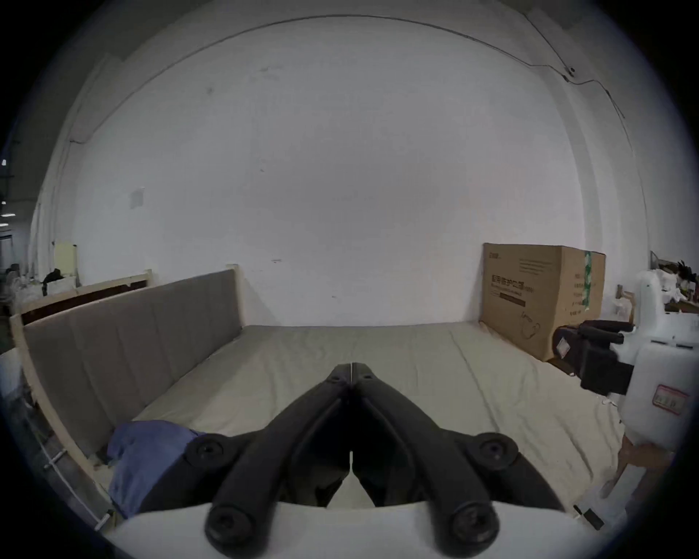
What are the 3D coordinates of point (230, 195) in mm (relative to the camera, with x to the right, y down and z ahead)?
(-730, -519, 1068)

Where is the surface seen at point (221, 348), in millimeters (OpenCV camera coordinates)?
(-622, 332, 847)

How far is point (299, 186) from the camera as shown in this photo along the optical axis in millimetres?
1066

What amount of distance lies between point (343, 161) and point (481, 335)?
1214mm

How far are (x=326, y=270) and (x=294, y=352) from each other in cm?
48.1

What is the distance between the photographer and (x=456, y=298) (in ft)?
3.839

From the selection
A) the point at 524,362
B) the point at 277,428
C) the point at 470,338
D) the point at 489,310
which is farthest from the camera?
the point at 489,310

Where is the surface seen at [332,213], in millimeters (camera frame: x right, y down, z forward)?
(-92, -369, 1093)

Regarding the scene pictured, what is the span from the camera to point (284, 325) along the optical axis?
1.196 m

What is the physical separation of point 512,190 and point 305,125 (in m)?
1.415

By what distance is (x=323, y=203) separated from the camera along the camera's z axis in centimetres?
108.4

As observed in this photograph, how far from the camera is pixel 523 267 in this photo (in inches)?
30.61

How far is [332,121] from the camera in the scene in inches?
39.08

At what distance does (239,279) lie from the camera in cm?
115.2

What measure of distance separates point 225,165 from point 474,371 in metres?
1.706

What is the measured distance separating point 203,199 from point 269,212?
20.27 inches

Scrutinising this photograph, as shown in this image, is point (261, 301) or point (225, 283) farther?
point (261, 301)

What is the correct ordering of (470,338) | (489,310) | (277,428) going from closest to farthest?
1. (277,428)
2. (470,338)
3. (489,310)

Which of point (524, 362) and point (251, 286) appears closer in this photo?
point (524, 362)

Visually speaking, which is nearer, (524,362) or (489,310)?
(524,362)

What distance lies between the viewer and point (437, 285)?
1158 mm

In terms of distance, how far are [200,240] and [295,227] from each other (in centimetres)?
66.9

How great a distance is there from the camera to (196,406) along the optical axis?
1.451ft
